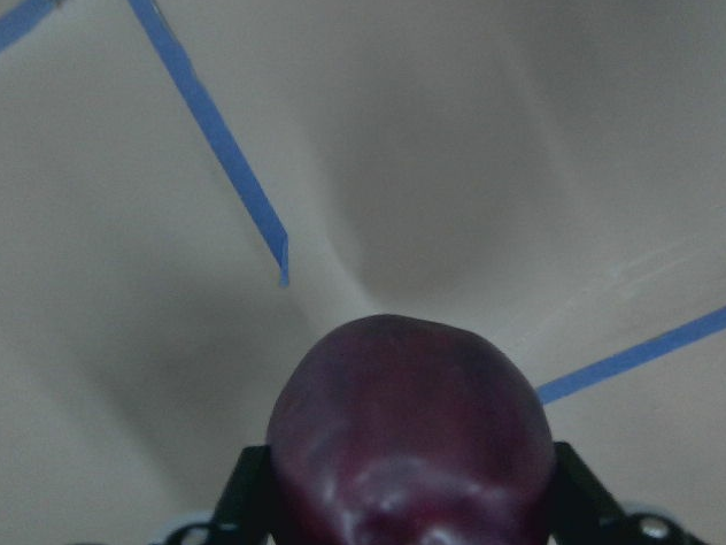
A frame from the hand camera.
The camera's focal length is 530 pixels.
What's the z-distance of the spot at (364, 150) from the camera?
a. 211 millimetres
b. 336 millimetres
a
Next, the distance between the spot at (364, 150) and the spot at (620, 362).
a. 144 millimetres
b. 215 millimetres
a
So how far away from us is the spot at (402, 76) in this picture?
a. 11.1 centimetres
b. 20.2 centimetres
b
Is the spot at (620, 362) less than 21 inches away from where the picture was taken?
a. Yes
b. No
a
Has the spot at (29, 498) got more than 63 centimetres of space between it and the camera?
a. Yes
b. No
b
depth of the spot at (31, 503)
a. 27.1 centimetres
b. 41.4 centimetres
a
